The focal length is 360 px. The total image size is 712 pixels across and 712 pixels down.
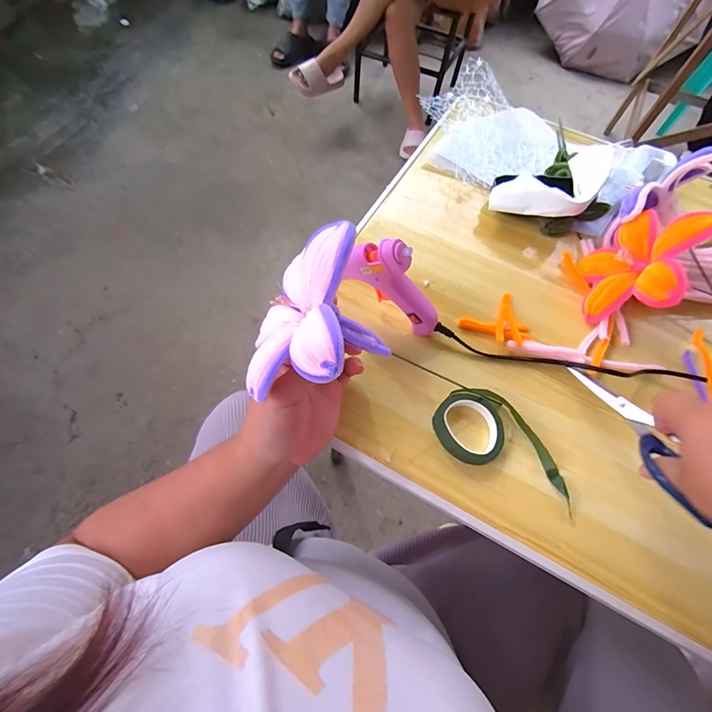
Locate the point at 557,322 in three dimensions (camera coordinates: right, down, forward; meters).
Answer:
(0.224, -0.037, 0.403)

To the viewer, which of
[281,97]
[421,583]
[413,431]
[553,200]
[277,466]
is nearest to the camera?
[277,466]

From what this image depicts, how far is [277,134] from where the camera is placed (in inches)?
64.73

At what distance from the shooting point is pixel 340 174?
147.3 cm

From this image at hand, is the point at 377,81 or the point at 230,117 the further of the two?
the point at 377,81

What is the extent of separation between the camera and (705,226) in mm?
317

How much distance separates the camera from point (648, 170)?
455 millimetres

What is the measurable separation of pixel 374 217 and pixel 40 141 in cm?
188.2

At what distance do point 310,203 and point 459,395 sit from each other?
138.5 centimetres

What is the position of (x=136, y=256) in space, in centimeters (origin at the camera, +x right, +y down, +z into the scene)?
(-72.5, -32.8, 120.1)

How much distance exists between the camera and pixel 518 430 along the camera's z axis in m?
0.339

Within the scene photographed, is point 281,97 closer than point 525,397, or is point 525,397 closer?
point 525,397

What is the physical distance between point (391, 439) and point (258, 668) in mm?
187

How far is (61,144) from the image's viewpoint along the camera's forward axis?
152.2 centimetres

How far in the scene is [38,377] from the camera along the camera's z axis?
984 millimetres

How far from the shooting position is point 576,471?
1.064ft

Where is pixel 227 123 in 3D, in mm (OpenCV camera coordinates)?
(-538, -974, 1524)

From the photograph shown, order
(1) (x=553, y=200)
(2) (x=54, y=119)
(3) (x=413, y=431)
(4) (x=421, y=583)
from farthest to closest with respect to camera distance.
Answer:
1. (2) (x=54, y=119)
2. (4) (x=421, y=583)
3. (1) (x=553, y=200)
4. (3) (x=413, y=431)

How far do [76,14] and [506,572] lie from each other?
8.976 feet

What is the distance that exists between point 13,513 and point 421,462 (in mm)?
1202

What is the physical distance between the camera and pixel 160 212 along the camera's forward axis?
4.294ft

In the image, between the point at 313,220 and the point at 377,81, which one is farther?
the point at 377,81

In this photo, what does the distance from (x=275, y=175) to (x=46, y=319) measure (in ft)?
3.268
